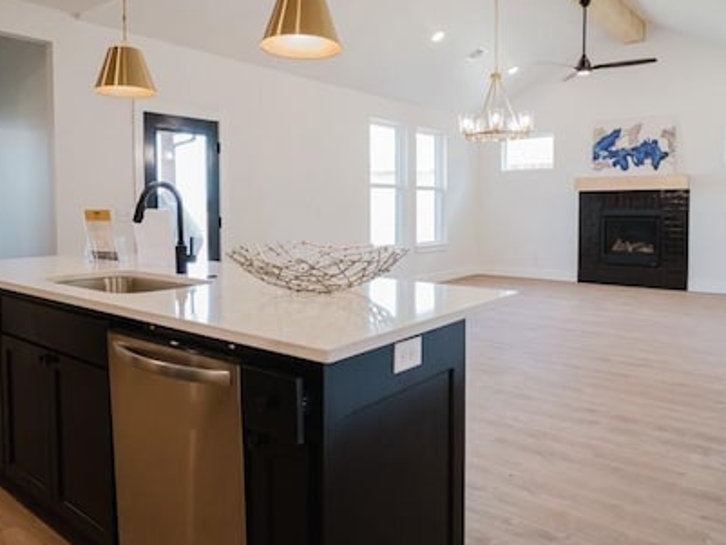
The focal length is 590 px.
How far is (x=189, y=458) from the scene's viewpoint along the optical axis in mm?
1484

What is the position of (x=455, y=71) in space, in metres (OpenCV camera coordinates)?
(1.21, -2.64, 7.62)

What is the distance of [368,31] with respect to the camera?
5956 millimetres

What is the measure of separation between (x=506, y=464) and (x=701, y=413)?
1385 millimetres

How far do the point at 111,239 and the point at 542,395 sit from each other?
2.63 meters

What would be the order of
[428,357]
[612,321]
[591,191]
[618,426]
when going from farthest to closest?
[591,191], [612,321], [618,426], [428,357]

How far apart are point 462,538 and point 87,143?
4.11 m

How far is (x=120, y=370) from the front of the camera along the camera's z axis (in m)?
1.65

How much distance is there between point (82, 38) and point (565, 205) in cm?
685

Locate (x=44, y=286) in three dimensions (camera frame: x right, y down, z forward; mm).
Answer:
(-1095, 48, 1994)

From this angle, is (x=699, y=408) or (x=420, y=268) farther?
(x=420, y=268)

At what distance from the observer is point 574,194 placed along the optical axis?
28.5ft

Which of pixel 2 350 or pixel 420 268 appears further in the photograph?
pixel 420 268

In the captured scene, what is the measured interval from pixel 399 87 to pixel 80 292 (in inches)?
248

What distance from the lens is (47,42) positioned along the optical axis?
423cm

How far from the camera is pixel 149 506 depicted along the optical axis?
163 centimetres

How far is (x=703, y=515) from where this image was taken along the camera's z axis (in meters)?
2.29

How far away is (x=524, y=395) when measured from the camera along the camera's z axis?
3653mm

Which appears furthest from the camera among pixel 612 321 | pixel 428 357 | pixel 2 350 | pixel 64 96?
pixel 612 321

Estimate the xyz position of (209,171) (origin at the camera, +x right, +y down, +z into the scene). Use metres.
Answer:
(-1.47, -0.97, 5.54)

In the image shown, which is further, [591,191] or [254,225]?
[591,191]

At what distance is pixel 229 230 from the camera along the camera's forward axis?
573cm

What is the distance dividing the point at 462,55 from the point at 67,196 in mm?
4958
